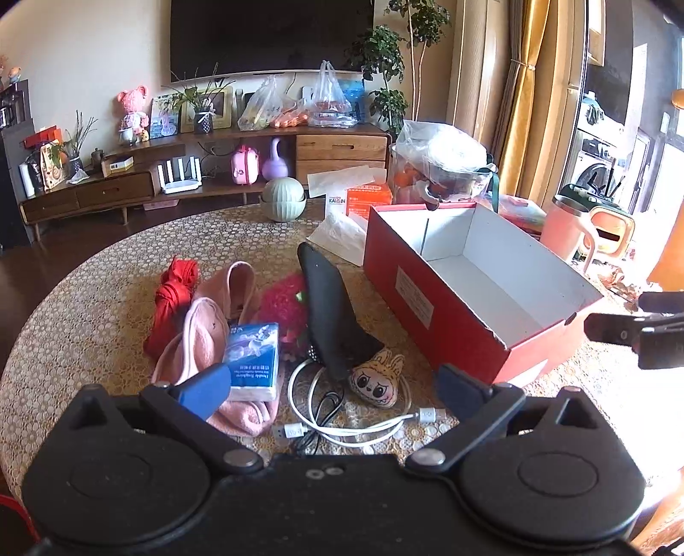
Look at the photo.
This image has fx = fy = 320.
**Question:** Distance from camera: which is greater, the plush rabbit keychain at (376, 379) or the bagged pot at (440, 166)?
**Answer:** bagged pot

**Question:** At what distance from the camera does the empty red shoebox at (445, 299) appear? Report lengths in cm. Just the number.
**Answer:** 29.2

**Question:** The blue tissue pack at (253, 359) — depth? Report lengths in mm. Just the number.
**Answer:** 272

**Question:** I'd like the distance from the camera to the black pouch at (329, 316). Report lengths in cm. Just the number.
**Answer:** 30.9

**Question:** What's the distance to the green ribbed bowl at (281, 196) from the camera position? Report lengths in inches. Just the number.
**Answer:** 22.1

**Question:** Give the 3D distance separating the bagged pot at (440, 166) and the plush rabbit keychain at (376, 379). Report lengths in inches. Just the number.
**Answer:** 15.4

